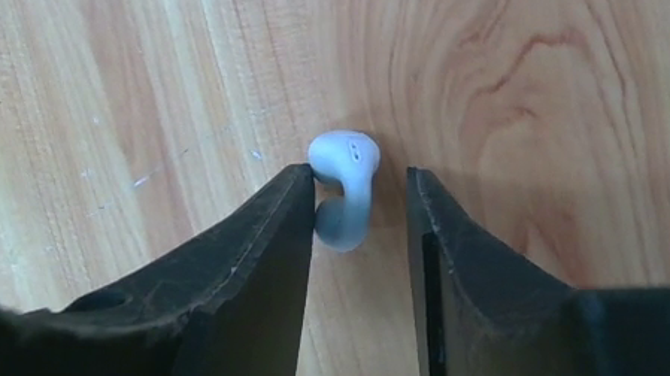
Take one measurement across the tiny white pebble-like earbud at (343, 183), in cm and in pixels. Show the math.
Physical size ≈ 2.8 cm
Opposite edges: (343, 130), (343, 251)
Size in the image = 251 - 130 = 121 px
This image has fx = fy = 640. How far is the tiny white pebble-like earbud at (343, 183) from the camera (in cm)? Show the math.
Depth = focal length * physical size / size in the image = 640 * 2.8 / 121 = 14.8 cm
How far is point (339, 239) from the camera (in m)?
0.149
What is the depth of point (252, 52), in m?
0.156
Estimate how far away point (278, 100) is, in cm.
15.6
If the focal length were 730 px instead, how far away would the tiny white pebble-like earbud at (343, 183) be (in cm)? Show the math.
Depth = focal length * physical size / size in the image = 730 * 2.8 / 121 = 16.9 cm
